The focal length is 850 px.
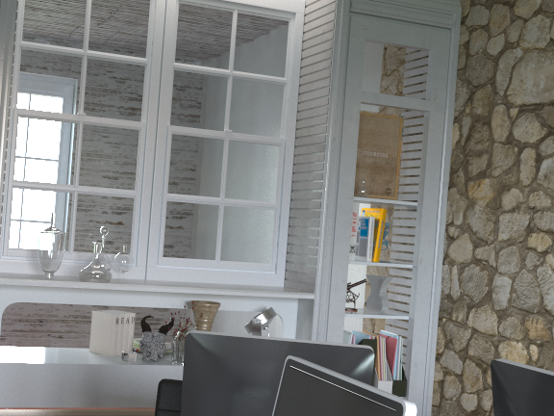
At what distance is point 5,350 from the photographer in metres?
3.76

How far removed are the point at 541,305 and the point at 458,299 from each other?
56cm

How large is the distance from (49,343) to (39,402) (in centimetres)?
384

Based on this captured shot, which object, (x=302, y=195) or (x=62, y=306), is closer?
(x=302, y=195)

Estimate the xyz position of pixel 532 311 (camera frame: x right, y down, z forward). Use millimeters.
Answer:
(1081, 442, 3738)

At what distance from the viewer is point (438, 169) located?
170 inches

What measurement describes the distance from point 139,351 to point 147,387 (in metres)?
0.33

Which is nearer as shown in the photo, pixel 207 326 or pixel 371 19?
pixel 207 326

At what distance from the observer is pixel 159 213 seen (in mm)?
4066

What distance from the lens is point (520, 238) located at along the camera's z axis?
3.84 metres

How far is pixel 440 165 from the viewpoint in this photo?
4.32 meters

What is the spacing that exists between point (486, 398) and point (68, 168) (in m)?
2.18

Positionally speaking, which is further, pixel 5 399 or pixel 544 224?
pixel 544 224

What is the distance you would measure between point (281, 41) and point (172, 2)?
0.61 metres

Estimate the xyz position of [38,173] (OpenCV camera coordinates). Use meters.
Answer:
(-1.10, -0.16, 3.85)

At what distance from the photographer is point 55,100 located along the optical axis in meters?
3.88

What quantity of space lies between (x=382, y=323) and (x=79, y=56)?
2.19 m

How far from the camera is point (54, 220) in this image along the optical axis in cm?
369

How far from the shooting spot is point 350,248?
423 cm

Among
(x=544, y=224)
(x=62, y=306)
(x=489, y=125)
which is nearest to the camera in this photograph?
(x=544, y=224)

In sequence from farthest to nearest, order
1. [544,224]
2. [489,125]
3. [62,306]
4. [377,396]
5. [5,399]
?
[62,306] > [489,125] > [544,224] > [5,399] > [377,396]

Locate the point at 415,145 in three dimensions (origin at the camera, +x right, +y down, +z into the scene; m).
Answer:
(0.73, -0.33, 4.59)

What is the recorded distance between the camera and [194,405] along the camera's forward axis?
7.22ft
